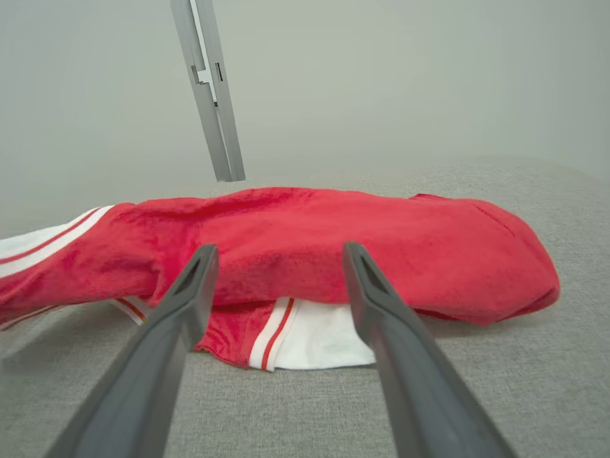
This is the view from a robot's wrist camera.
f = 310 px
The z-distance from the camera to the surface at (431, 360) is 6.8 centimetres.
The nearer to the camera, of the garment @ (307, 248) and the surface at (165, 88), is the garment @ (307, 248).
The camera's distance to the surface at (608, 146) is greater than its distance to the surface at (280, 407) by 59.3 centimetres.
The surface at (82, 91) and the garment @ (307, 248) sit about 73.5 centimetres from each other.
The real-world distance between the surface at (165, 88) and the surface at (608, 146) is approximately 101.6 centimetres.
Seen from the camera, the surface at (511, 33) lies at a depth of 63.3 centimetres.
